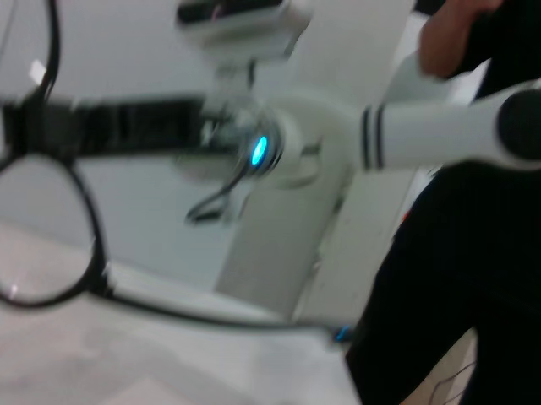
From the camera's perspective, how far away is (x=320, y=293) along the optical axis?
5.974 ft

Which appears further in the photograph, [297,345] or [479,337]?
[479,337]

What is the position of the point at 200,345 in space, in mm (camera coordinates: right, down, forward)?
(-73, 159, 582)

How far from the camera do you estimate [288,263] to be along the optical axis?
1852 millimetres

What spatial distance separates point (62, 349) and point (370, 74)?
1317mm

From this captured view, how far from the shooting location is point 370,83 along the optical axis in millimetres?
1581

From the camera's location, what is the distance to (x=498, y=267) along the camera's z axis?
799 mm

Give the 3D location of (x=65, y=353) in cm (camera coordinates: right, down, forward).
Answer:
(-18.1, 13.6, 47.1)

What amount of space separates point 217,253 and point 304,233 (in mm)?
1097

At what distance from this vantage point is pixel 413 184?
5.517 feet

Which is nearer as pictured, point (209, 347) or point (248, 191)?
point (209, 347)

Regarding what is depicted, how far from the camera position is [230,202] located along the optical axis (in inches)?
29.52

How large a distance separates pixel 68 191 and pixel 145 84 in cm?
18.9

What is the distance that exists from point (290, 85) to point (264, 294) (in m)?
1.21

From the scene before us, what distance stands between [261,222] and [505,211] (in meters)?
1.04

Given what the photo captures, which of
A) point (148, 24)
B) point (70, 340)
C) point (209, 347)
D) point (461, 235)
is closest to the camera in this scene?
point (70, 340)

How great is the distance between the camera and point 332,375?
2.055 feet

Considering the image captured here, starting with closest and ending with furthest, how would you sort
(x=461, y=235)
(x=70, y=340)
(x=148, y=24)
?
(x=70, y=340), (x=148, y=24), (x=461, y=235)

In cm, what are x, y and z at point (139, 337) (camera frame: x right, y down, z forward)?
(-13.4, 14.2, 55.2)

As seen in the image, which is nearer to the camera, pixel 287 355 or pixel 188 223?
pixel 287 355

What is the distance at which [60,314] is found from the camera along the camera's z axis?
1.768 ft

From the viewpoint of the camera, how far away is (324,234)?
1877 millimetres

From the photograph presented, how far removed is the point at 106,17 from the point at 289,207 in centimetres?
113.3
